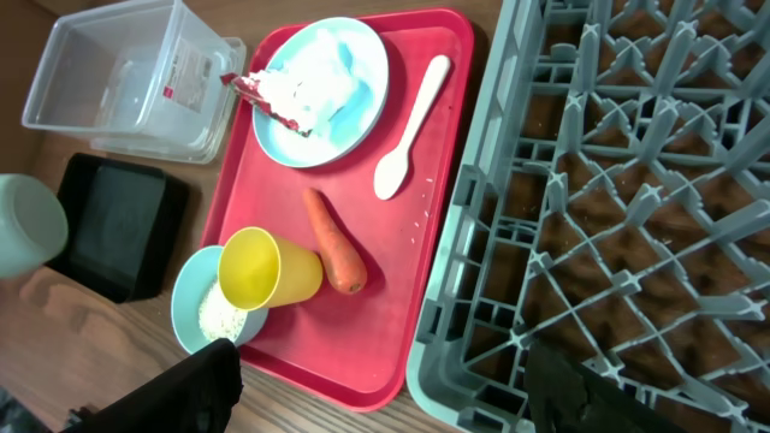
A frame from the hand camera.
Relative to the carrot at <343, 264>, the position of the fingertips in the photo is lower.
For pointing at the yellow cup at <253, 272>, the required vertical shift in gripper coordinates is down.
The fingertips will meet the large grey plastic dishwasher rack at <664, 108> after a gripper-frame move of 16.5 cm to the right, 3.4 cm up and 16.2 cm forward.
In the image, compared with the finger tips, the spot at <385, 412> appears lower.
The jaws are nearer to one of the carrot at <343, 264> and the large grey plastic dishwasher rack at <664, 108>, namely the large grey plastic dishwasher rack.
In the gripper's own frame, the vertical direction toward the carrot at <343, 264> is down.
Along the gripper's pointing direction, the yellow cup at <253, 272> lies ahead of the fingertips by 24.9 cm.
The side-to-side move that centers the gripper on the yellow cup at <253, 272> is 12.6 cm to the left.
